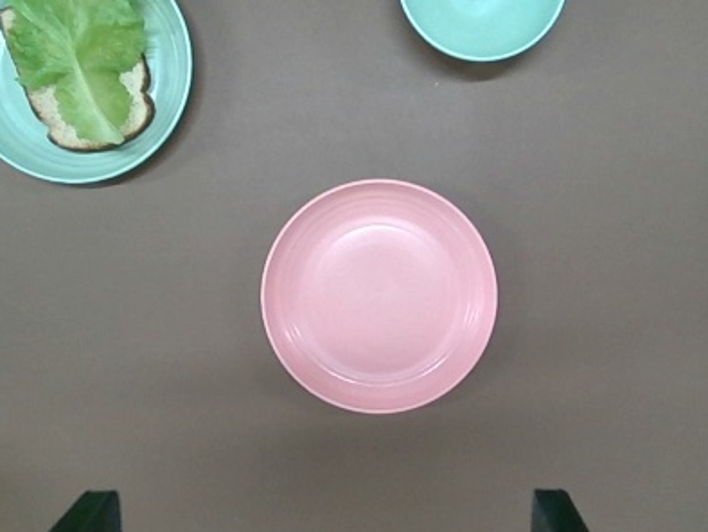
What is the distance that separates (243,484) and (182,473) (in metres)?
0.06

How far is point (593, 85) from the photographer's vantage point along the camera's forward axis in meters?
0.58

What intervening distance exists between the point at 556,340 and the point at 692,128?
0.22 meters

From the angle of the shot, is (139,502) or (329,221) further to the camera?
(139,502)

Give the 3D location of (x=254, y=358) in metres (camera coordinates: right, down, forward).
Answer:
(-0.087, 0.081, 0.615)

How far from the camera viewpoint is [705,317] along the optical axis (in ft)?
1.96

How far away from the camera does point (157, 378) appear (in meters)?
0.62

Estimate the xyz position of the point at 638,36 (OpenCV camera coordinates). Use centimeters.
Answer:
(24.3, -19.6, 58.0)

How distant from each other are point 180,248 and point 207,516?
0.24 metres

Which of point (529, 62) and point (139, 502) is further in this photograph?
point (139, 502)

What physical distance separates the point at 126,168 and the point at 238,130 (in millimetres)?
98

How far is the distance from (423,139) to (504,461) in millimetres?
290

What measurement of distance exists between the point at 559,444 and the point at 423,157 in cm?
27.9

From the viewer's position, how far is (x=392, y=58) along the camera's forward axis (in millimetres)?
589

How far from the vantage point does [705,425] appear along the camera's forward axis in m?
0.60

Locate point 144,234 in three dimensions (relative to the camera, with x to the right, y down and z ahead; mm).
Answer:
(-181, -28, 608)

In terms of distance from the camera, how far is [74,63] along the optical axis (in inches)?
22.11

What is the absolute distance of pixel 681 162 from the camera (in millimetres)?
588

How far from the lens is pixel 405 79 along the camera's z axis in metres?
0.59

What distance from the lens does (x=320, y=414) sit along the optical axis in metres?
0.62
